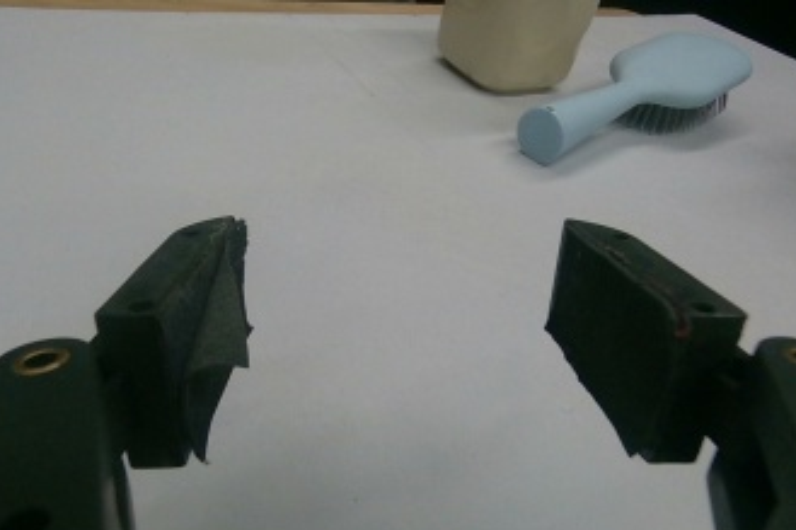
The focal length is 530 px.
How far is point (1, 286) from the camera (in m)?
0.167
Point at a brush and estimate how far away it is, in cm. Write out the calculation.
Location: (676, 73)
Opposite edges: (622, 52), (641, 129)
Apparent span = √((641 - 622)² + (129 - 52)²) = 79 px
Real span ≈ 5.3 cm
Depth = focal length × real span / apparent span = 530 × 5.3 / 79 = 35.6 cm
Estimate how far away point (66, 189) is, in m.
0.210
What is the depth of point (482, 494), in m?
0.142
